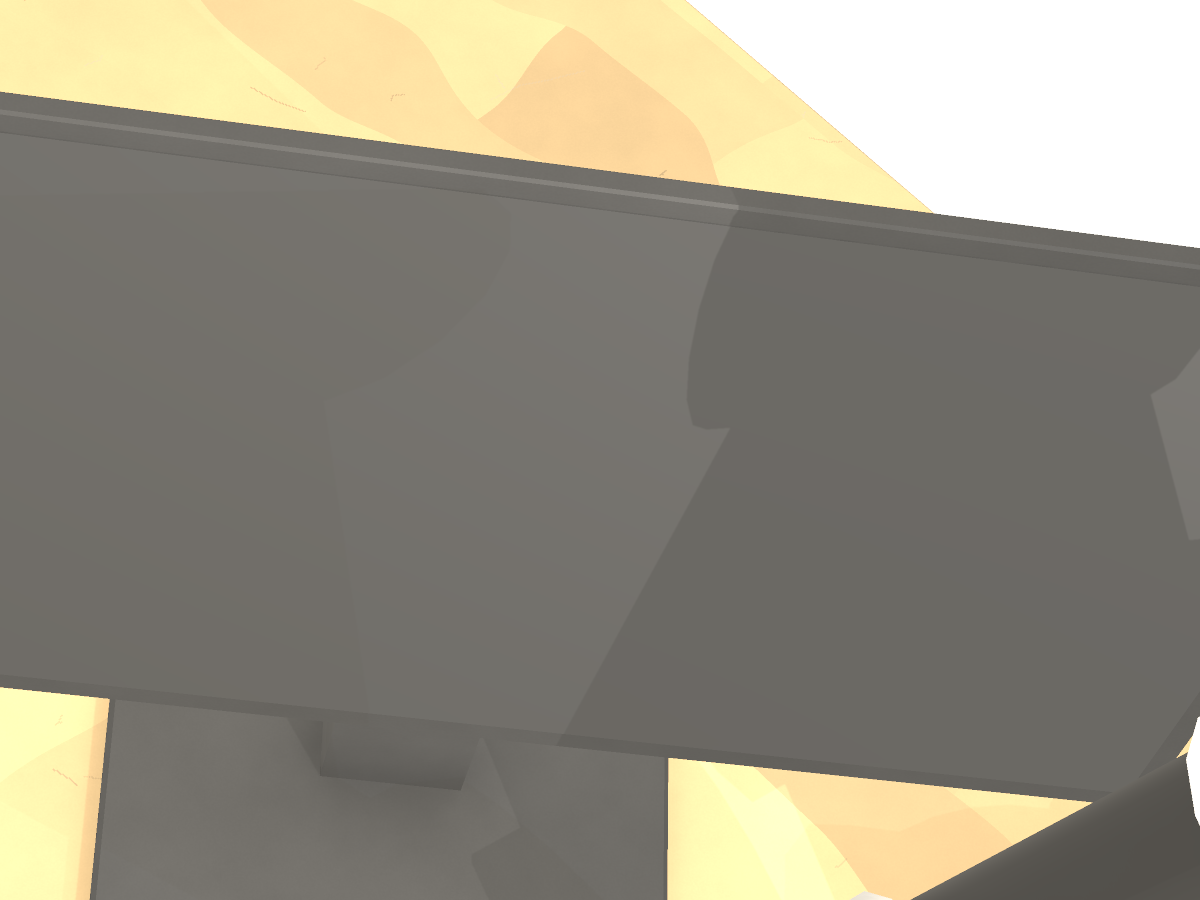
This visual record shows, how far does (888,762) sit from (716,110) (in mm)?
378

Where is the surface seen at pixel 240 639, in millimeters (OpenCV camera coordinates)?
(-127, 67, 1291)

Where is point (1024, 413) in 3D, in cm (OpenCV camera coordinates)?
(13.5, -1.2, 115.7)

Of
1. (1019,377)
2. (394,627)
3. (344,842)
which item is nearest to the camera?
(1019,377)

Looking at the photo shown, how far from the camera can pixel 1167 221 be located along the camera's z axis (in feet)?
8.70

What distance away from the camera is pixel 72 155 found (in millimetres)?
1050

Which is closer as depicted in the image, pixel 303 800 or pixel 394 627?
pixel 394 627

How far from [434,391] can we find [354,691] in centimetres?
20.4

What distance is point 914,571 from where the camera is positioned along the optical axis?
4.078ft

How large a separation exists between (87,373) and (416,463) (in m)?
0.11

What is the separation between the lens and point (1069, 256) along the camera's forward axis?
108.5 cm

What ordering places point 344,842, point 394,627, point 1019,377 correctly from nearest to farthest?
1. point 1019,377
2. point 394,627
3. point 344,842

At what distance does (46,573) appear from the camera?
1.25 m

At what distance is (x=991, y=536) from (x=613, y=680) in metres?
0.16

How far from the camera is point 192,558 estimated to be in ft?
4.08

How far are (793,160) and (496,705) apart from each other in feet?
1.26

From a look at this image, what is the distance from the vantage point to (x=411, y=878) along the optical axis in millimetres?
1388

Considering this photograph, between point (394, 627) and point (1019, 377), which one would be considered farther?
point (394, 627)

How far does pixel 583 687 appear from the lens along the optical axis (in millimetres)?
1317

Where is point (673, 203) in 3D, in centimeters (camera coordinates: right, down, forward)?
(2.1, -7.2, 106.5)

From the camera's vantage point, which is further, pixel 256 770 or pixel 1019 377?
pixel 256 770

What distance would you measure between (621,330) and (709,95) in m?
0.52

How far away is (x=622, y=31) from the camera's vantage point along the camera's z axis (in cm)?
163.7
